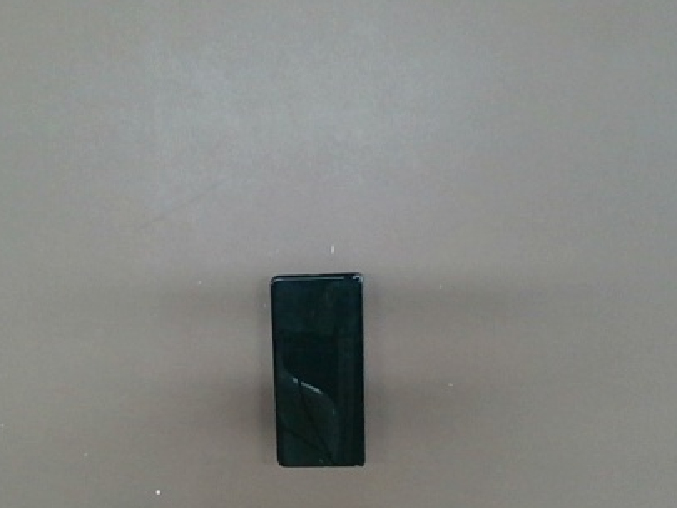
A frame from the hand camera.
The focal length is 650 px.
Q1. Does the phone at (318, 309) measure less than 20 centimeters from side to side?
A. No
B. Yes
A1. B. Yes

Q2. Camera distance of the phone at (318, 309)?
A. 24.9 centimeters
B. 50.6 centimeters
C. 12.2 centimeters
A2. B. 50.6 centimeters

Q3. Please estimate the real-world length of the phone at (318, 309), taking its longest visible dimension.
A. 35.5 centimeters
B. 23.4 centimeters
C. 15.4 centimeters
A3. C. 15.4 centimeters

